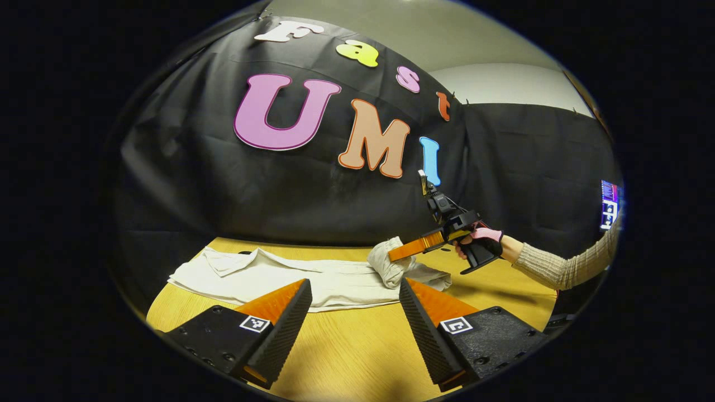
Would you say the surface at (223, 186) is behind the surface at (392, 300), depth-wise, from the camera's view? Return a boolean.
True
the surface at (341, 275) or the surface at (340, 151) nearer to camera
The surface at (341, 275)
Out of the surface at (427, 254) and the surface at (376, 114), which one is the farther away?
The surface at (427, 254)
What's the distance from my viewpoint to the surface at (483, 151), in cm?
81.5 centimeters
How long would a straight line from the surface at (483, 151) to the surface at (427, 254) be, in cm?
76.1 centimeters
